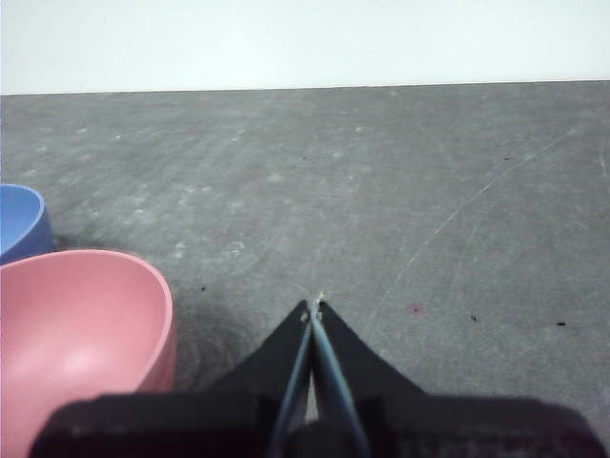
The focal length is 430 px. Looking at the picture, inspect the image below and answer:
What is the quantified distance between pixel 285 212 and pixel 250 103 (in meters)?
0.357

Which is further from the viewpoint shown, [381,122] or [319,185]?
[381,122]

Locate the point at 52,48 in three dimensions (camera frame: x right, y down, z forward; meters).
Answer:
(-0.490, -0.339, 0.812)

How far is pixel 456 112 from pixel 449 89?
0.359 ft

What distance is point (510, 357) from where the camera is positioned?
0.257 metres

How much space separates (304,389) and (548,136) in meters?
0.501

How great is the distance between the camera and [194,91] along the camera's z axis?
0.794m

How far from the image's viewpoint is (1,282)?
24.8cm

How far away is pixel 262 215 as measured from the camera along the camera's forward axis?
0.414 m

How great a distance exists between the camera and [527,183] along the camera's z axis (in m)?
0.418

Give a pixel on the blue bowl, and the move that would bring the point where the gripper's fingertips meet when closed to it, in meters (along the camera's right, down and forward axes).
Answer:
[20, 221], offset (-0.234, -0.031, 0.213)

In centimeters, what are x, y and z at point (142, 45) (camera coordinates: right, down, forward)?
(-30.6, -32.8, 77.7)

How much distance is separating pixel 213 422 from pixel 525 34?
2.484 ft

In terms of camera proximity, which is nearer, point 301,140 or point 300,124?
point 301,140

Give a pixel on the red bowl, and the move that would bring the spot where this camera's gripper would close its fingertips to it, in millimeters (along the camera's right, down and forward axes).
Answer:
(82,334), offset (-143, 40, 135)

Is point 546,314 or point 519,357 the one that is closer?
point 519,357

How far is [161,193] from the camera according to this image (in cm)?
46.7

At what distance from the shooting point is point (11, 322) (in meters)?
0.255

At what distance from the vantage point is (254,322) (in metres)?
0.298
